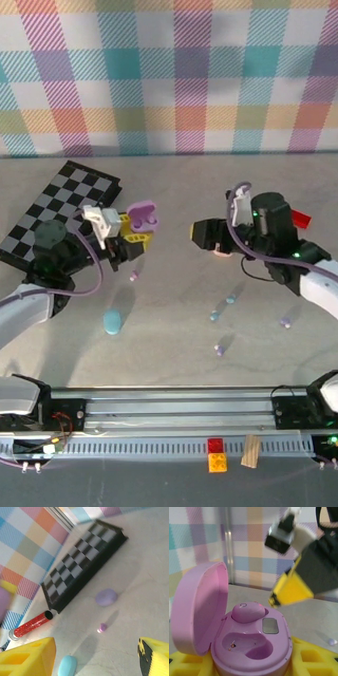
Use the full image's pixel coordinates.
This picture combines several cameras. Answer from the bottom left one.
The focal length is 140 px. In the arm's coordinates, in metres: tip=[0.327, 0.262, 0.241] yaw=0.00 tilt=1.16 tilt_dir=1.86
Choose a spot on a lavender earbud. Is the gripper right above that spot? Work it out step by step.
Lavender earbud: pixel (101, 627)
Spot straight below the gripper: (166, 670)
Gap right in the image ≈ -0.123 m
Gap up in the image ≈ 0.101 m
Image right, in the arm's axes = (cos(yaw), sin(yaw)) = (cos(0.00), sin(0.00)) = (1.000, 0.000)
Image up, in the arm's axes = (-sin(yaw), cos(yaw)) = (0.000, 1.000)
Move = gap right × image right + gap up × image up = -0.123 × (1.000, 0.000) + 0.101 × (0.000, 1.000) = (-0.123, 0.101) m
New position = tip + move = (0.327, 0.262) + (-0.123, 0.101) = (0.204, 0.363) m
Length of the move = √((-0.123)² + 0.101²) = 0.159 m
Lined up (within 0.02 m)? 0.159 ≥ 0.02, so no
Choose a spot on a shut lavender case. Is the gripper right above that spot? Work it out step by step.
Shut lavender case: pixel (106, 597)
Spot straight below the gripper: (166, 670)
Gap right in the image ≈ -0.094 m
Gap up in the image ≈ 0.173 m
Image right, in the arm's axes = (cos(yaw), sin(yaw)) = (cos(0.00), sin(0.00)) = (1.000, 0.000)
Image up, in the arm's axes = (-sin(yaw), cos(yaw)) = (0.000, 1.000)
Move = gap right × image right + gap up × image up = -0.094 × (1.000, 0.000) + 0.173 × (0.000, 1.000) = (-0.094, 0.173) m
New position = tip + move = (0.327, 0.262) + (-0.094, 0.173) = (0.233, 0.435) m
Length of the move = √((-0.094)² + 0.173²) = 0.197 m
Lined up (within 0.02 m)? 0.197 ≥ 0.02, so no
